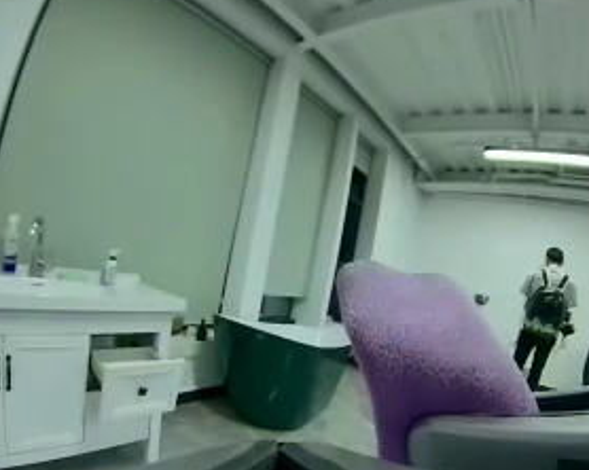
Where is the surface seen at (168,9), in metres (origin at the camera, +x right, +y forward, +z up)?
(-0.724, 1.689, 1.383)

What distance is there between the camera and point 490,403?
8.8 centimetres

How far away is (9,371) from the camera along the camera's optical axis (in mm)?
717

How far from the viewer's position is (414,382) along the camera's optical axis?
0.097 meters

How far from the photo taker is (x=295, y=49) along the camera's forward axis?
7.696ft

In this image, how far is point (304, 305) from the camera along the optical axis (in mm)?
3011

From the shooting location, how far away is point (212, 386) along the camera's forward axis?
195.1 cm

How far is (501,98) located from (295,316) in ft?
9.437

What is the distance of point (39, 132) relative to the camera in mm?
1248

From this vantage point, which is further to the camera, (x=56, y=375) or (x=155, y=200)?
(x=155, y=200)

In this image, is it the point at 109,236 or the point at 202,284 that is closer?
the point at 109,236

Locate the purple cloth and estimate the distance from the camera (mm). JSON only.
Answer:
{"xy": [431, 352], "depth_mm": 100}

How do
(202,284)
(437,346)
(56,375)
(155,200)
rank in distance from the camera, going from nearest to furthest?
(437,346), (56,375), (155,200), (202,284)

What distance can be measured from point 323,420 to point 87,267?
1751 millimetres

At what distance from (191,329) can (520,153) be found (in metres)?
3.440

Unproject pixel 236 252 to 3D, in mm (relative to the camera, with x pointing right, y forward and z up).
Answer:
(-414, 2254, -124)

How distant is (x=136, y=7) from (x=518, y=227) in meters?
4.720

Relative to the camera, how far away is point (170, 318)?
1.192m
